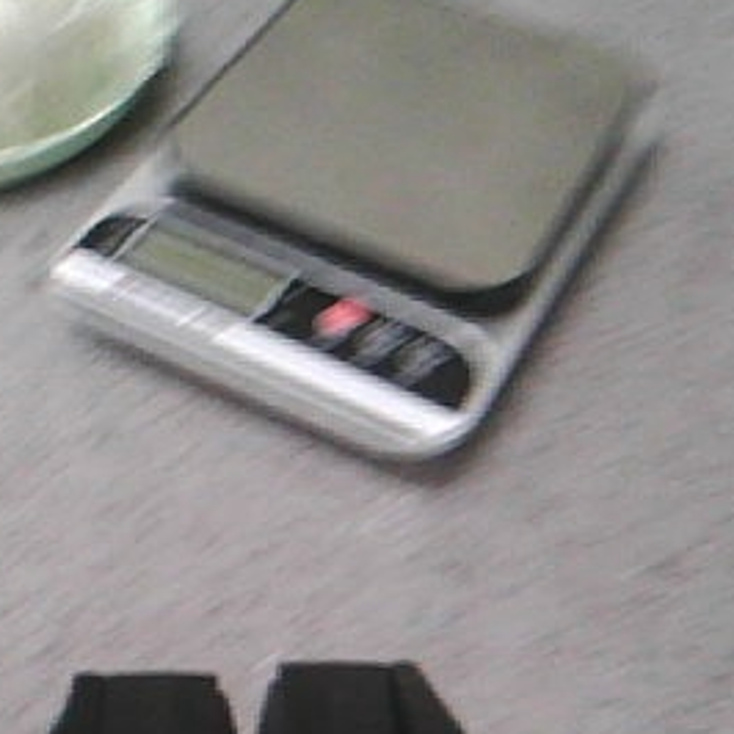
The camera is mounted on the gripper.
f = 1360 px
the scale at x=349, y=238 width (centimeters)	14.2
